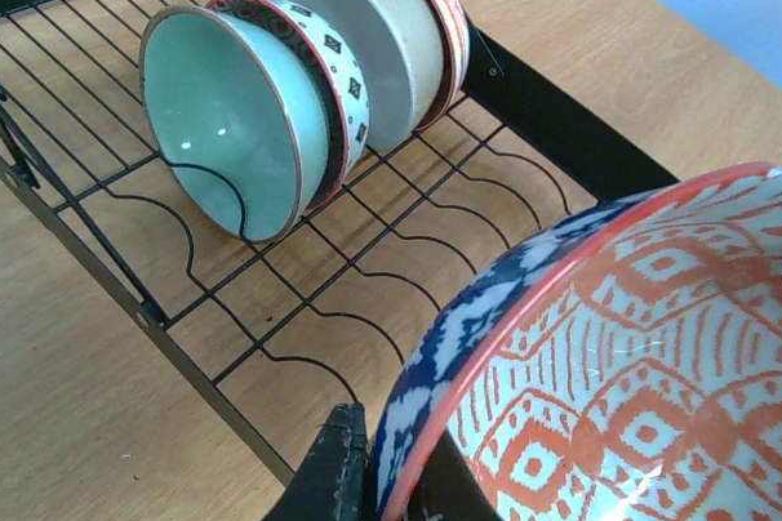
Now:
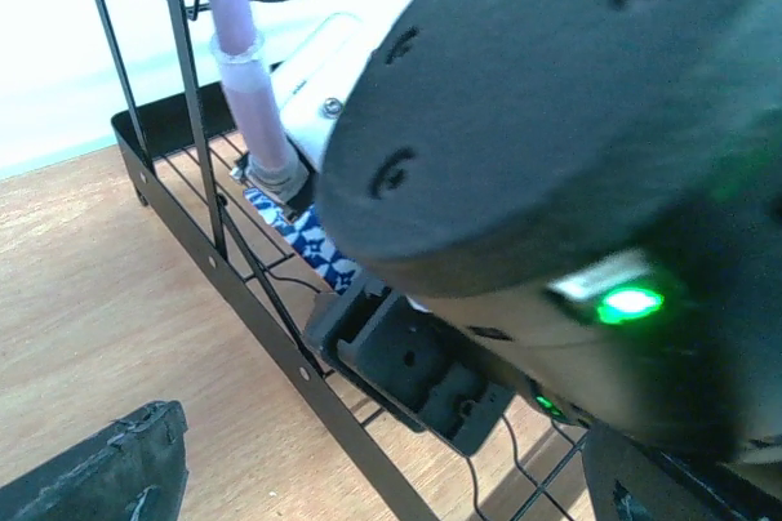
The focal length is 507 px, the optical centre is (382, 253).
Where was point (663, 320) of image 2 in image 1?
moved
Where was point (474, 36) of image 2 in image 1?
out of view
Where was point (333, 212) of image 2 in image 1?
moved
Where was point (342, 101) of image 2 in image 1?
out of view
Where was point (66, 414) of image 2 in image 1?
out of view
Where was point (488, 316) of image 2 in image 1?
moved
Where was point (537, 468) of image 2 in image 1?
hidden
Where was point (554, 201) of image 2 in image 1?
moved
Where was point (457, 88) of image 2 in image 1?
out of view
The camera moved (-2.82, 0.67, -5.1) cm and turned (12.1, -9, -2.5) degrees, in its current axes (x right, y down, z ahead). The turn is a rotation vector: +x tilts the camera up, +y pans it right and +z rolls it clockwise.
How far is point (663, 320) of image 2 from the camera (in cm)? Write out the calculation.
Same point in image 1: it moved, so can't triangulate
Estimated depth ≈ 4.4 cm
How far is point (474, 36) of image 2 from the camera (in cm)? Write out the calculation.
Same point in image 1: out of view, so can't triangulate
Estimated depth ≈ 5.5 cm
